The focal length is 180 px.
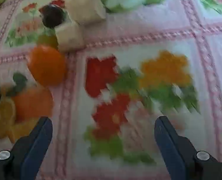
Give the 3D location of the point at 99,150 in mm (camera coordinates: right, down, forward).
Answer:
(-8, 45, 130)

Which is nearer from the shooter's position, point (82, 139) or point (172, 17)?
point (82, 139)

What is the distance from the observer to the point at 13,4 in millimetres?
246

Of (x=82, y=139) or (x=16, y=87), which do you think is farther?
(x=16, y=87)

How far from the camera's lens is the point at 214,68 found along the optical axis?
0.129 metres

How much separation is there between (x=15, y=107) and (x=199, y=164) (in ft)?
0.538

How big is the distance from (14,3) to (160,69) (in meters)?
0.259

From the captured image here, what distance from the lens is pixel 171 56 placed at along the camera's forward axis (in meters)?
0.144

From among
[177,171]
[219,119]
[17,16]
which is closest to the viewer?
[177,171]

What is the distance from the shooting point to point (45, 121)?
106 mm

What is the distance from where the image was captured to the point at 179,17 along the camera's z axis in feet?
0.516

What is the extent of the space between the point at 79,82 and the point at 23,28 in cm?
12.5

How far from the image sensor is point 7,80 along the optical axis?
0.179 metres

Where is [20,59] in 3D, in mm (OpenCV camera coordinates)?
(-103, -33, 186)

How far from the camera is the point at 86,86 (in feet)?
0.505

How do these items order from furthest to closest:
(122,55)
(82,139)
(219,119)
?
(122,55), (82,139), (219,119)

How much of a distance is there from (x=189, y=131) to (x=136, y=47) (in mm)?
85

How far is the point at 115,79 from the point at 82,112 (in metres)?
0.038

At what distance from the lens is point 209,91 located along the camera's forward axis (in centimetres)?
12.4

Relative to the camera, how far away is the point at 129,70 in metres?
0.149

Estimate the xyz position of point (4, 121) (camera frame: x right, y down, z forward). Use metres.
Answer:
(-0.106, 0.034, 0.160)

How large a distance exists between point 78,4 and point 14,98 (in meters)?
0.114

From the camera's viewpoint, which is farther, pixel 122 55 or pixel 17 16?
pixel 17 16
